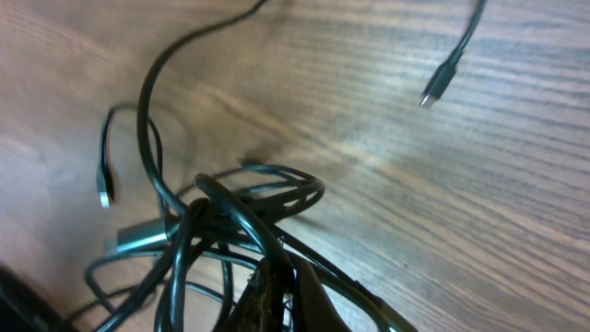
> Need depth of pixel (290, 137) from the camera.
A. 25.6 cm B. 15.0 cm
A. 25.6 cm
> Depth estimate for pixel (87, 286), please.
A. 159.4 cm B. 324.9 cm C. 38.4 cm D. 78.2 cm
C. 38.4 cm
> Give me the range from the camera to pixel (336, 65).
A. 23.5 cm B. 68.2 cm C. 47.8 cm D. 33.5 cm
A. 23.5 cm
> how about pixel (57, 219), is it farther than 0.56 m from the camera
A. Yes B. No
B. No
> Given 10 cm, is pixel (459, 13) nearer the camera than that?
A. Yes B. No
B. No
